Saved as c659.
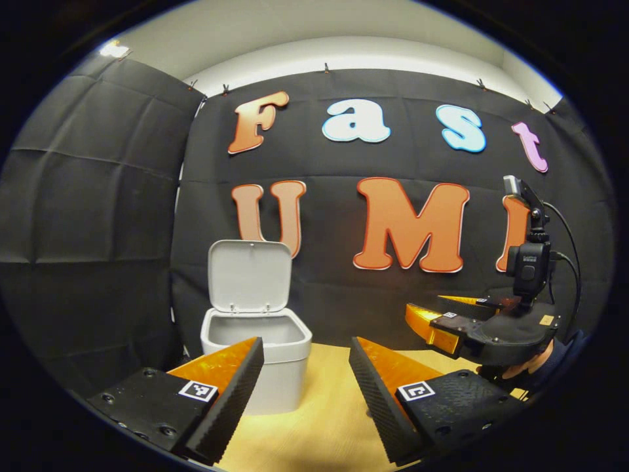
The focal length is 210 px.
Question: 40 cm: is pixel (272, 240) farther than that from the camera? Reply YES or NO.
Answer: YES

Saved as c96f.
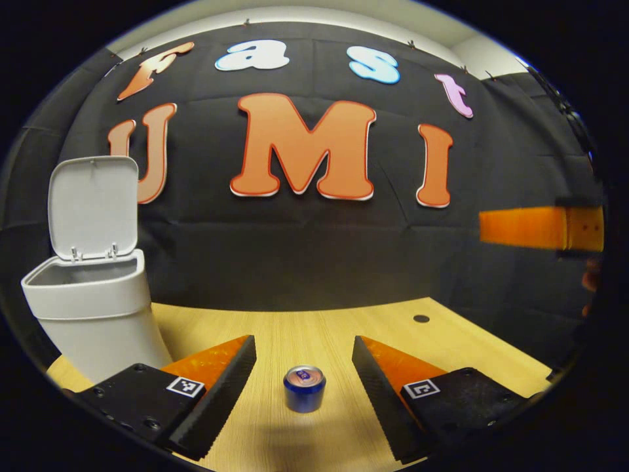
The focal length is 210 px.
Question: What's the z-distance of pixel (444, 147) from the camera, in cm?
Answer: 53.5 cm

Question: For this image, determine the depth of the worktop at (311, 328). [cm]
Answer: 55.0 cm

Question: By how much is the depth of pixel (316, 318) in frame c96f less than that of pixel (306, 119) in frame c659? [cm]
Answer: 15.6 cm

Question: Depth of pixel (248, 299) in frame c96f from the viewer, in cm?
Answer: 63.0 cm

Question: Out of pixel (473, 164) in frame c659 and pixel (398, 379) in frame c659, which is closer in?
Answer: pixel (398, 379) in frame c659

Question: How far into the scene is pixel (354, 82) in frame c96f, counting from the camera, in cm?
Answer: 46.4 cm

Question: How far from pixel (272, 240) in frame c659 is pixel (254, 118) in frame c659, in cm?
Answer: 66.6 cm

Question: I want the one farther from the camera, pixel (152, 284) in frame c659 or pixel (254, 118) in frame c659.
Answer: pixel (254, 118) in frame c659

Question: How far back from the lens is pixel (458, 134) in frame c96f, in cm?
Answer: 53.1 cm

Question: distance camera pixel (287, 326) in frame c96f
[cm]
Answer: 55.6 cm

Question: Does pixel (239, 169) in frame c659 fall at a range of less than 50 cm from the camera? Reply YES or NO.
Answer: NO

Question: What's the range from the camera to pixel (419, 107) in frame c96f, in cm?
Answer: 49.3 cm

